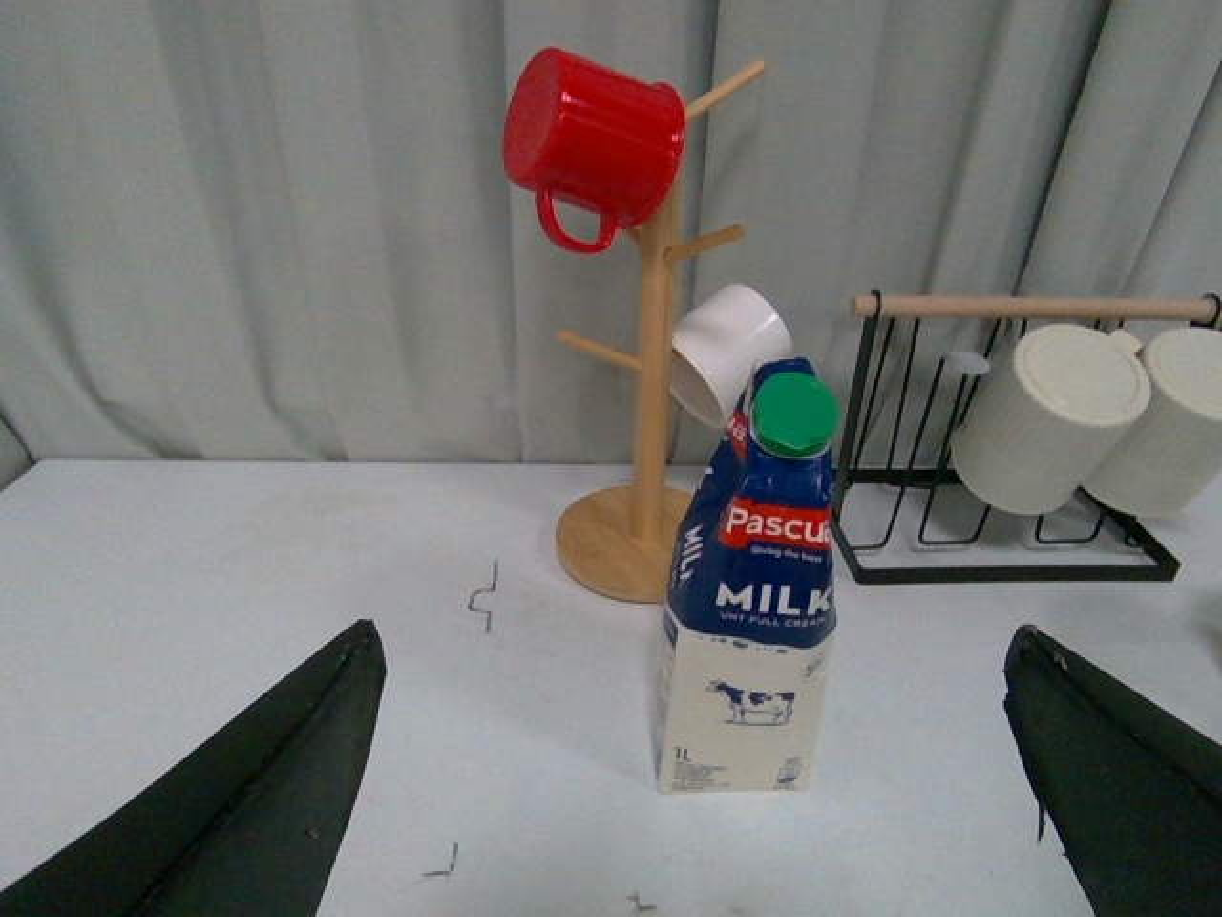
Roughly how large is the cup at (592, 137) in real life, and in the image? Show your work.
Physical span ≈ 8.6 cm
Opposite edges: (557, 243), (615, 71)
Apparent span = √((615 − 557)² + (243 − 71)²) = 182 px
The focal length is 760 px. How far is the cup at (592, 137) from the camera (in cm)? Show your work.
Distance from the camera = focal length × physical span ÷ apparent span = 760 × 8.6 ÷ 182 = 35.9 cm
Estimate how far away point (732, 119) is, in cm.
46.4
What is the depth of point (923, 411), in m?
0.582
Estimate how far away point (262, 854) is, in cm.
7.3
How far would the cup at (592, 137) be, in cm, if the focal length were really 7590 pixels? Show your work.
Distance from the camera = focal length × physical span ÷ apparent span = 7590 × 8.6 ÷ 182 = 358.6 cm
